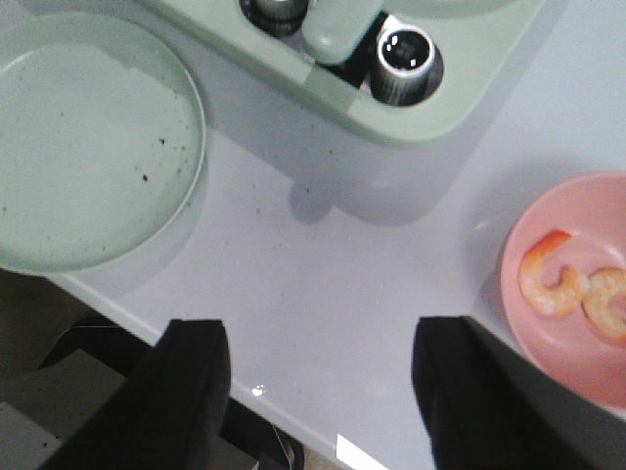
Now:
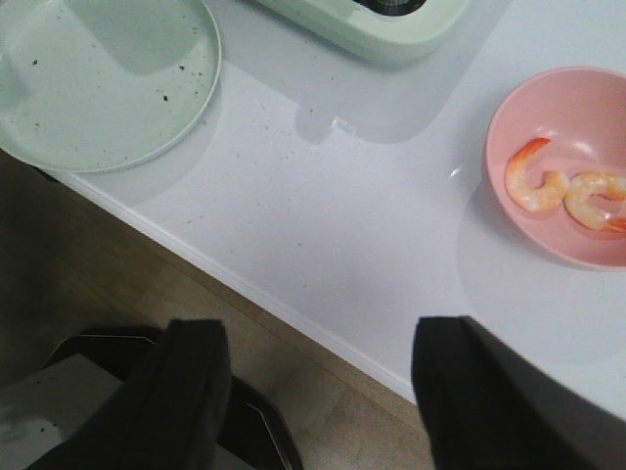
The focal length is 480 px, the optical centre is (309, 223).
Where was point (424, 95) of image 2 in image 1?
[433, 169]
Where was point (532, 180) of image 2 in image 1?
[548, 276]
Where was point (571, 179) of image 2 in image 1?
[591, 279]
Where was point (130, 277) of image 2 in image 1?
hidden
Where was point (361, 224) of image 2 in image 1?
[361, 323]
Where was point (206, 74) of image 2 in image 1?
[190, 149]
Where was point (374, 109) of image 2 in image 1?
[376, 186]
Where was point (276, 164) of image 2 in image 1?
[268, 253]
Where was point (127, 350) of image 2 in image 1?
[128, 340]
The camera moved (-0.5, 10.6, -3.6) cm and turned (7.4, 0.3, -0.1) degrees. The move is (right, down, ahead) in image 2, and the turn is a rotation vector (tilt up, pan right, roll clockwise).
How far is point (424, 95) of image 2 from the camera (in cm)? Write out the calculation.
Match in image 1: (433, 169)
Lens distortion: small
With the camera's turn undone = (433, 169) rotated by (-7.4, -0.3, 0.1) degrees = (430, 231)
Parallax in y = 231 - 95 = 136 px
Pixels from centre = 231 - 223 = 8 px
Depth = (focal length * move down - pixels from centre * move ahead) / parallax = (480 * 10.6 - 8 * (-3.6)) / 136 = (5088 - (-28.8)) / 136 = 5116.8 / 136 = 37.6 cm
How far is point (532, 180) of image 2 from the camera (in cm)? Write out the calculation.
Match in image 1: (548, 276)
Lens distortion: small
With the camera's turn undone = (548, 276) rotated by (-7.4, -0.3, 0.1) degrees = (550, 340)
Parallax in y = 340 - 180 = 160 px
Pixels from centre = 340 - 223 = 117 px
Depth = (focal length * move down - pixels from centre * move ahead) / parallax = (480 * 10.6 - 117 * (-3.6)) / 160 = (5088 - (-421.2)) / 160 = 5509.2 / 160 = 34.4 cm
